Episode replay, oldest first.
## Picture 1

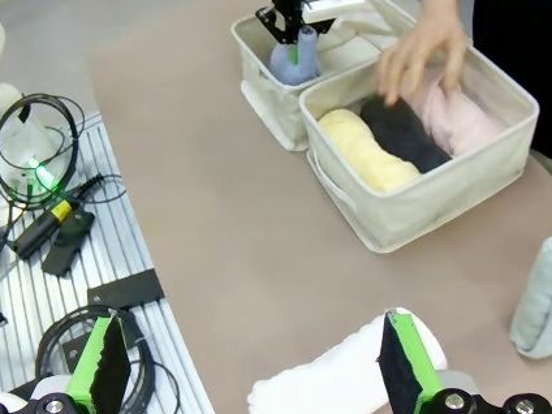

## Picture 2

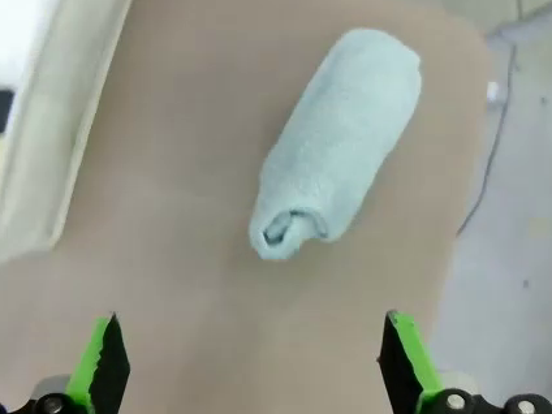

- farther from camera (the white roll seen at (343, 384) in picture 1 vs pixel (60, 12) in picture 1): Pixel (60, 12) in picture 1
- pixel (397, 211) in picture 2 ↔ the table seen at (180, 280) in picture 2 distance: 8.1 inches
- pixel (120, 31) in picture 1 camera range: 104.2 inches
